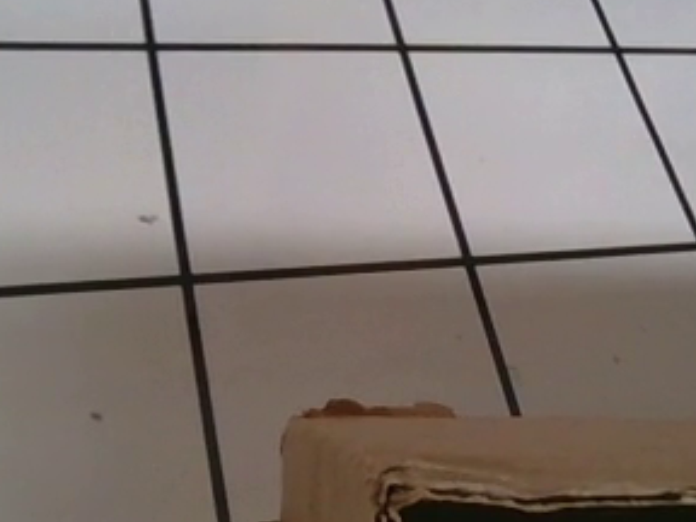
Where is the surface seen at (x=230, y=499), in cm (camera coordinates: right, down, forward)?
(-3.4, 6.9, 27.5)

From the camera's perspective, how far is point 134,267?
0.307 metres

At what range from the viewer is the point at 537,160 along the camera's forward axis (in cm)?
37.3

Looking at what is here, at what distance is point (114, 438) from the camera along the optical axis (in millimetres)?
276

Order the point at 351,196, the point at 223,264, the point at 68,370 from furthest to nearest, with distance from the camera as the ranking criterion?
the point at 351,196, the point at 223,264, the point at 68,370

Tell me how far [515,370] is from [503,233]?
5.5 cm

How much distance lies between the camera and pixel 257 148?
0.343 metres

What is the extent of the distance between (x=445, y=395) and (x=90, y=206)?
132 mm

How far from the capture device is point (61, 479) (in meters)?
0.266

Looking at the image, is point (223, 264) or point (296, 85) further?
point (296, 85)

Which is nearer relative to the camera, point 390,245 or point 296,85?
point 390,245

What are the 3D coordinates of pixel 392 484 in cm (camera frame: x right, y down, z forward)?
(0.4, 2.1, 8.8)

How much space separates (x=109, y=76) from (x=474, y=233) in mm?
143

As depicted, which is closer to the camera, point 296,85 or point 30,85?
point 30,85

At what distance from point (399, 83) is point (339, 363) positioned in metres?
0.126

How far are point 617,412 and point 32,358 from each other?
0.190 m

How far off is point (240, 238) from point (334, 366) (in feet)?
0.180

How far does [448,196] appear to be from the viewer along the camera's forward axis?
1.158 feet

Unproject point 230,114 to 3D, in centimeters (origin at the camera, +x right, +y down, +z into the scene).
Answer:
(-4.2, -5.3, 34.8)

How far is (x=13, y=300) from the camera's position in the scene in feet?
0.954

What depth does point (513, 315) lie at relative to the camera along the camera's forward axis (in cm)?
33.2

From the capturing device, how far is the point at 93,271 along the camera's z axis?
0.992 feet

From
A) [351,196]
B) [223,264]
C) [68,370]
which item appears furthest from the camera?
[351,196]
